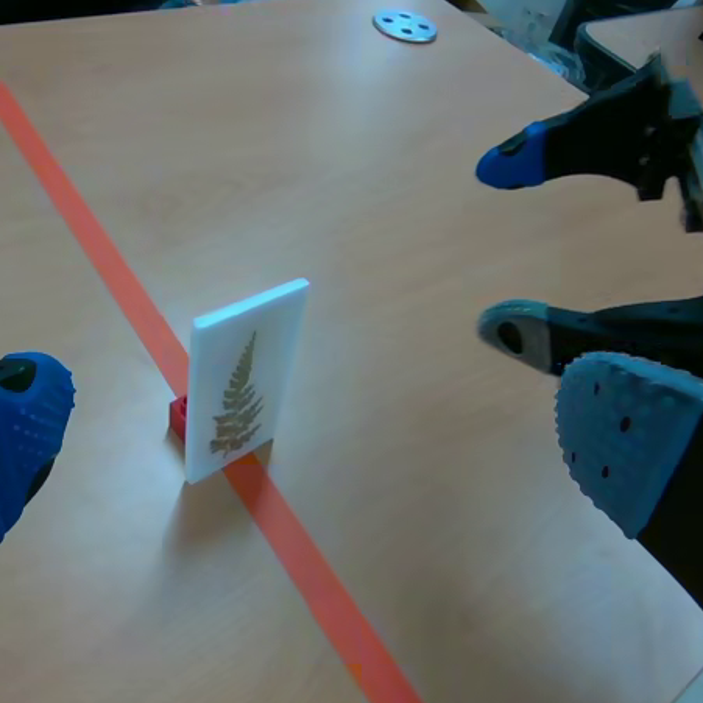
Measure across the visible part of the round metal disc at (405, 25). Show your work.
True size ≈ 6.6 cm
Edges: (375, 18), (435, 33)
Apparent size = √((435 - 375)² + (33 - 18)²) = 62 px
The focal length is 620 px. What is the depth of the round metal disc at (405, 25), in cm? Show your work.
Distance from the camera = focal length · true size / apparent size = 620 · 6.6 / 62 = 66.0 cm
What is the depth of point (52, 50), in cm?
50.6
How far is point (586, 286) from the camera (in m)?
0.44
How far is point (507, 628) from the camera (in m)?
0.29
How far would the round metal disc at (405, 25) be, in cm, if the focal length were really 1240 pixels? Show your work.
Distance from the camera = focal length · true size / apparent size = 1240 · 6.6 / 62 = 132.0 cm
